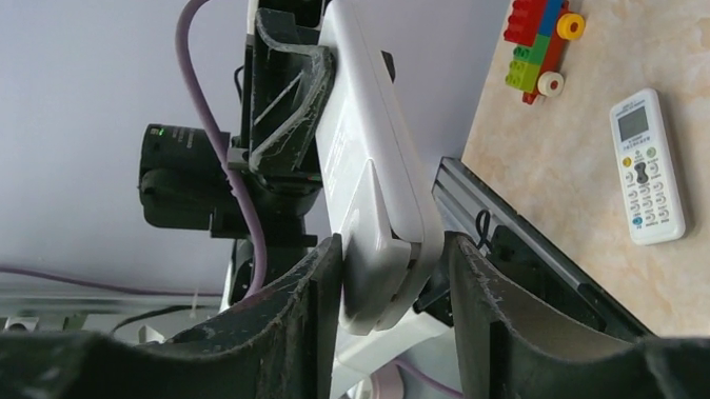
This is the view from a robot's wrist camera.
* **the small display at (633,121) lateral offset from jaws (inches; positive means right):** 8
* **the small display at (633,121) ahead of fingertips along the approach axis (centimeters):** 22
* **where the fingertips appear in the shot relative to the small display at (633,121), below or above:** below
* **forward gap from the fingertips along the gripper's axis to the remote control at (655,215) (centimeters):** 14
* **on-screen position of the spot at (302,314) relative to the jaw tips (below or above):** below
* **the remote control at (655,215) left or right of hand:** right
